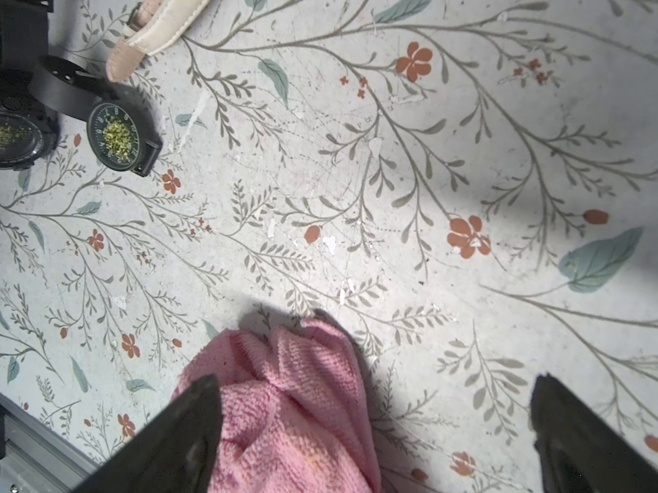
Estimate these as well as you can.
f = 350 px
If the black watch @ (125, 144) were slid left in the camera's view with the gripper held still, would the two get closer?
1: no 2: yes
1
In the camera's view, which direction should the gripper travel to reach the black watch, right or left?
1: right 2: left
2
